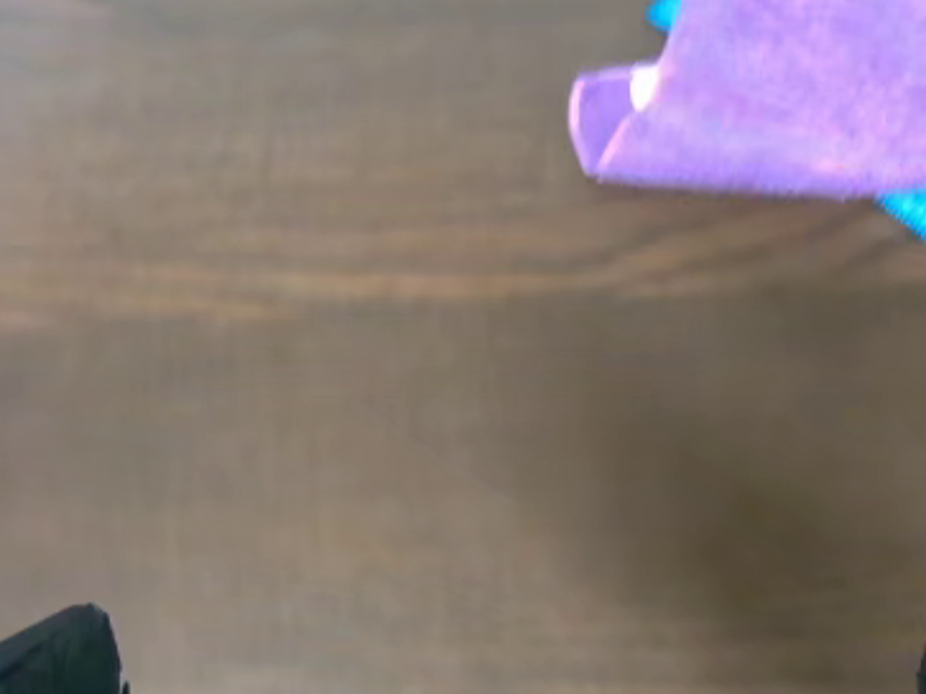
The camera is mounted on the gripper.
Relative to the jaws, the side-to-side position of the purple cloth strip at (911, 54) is 19.2 centimetres to the right.
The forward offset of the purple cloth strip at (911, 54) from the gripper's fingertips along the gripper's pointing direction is 35.5 centimetres.
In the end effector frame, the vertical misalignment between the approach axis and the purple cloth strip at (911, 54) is 4.7 centimetres up.
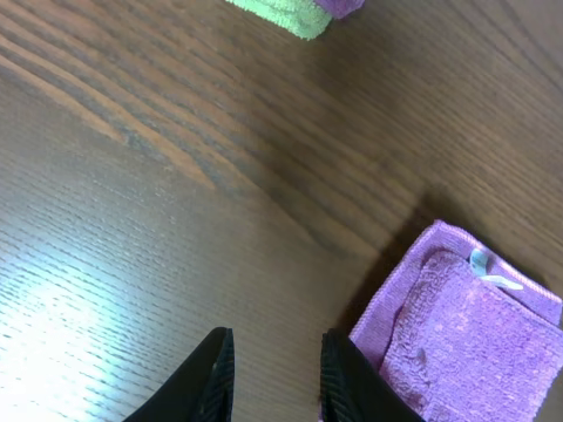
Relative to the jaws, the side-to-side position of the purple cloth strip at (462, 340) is 12.9 centimetres to the right.
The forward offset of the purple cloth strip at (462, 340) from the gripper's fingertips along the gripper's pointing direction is 12.2 centimetres.
